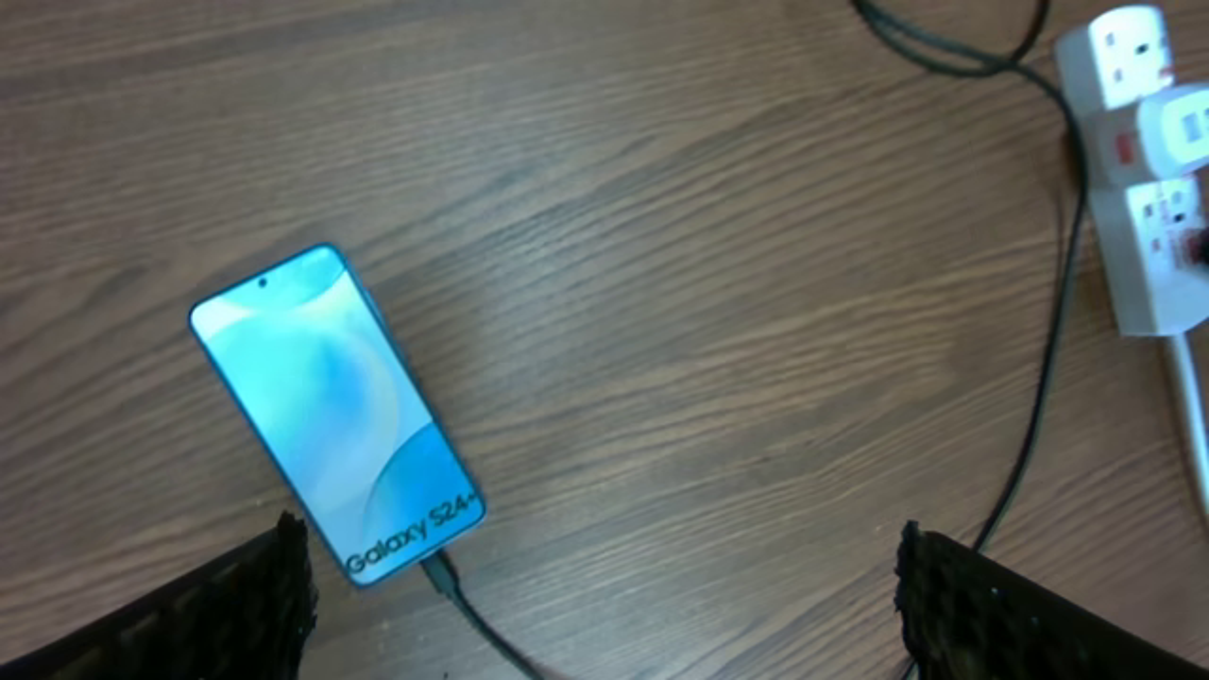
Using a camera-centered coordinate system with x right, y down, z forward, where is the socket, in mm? (312, -176, 372)
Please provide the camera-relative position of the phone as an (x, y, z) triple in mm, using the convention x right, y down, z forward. (-148, -4, 288)
